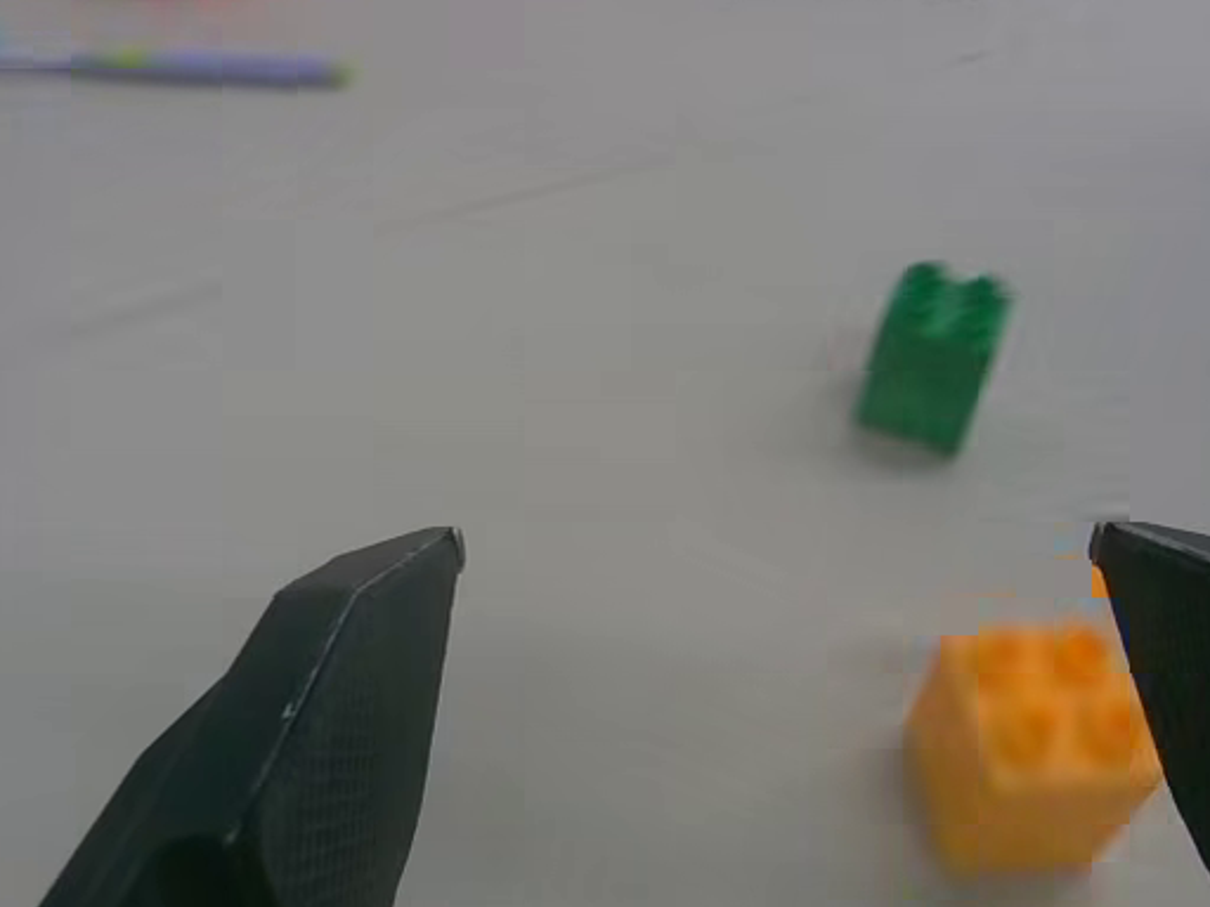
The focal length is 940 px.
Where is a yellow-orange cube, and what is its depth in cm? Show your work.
Position in the image: (1033, 745)
Endpoints: (1023, 625), (1040, 873)
Size in pixels = √((1040 − 1023)² + (873 − 625)²) = 249 px
Real size ≈ 4.2 cm
Distance from the camera = focal length × real size ÷ size in pixels = 940 × 4.2 ÷ 249 = 15.9 cm
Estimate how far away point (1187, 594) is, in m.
0.083
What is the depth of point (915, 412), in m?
0.247
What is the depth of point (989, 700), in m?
0.152
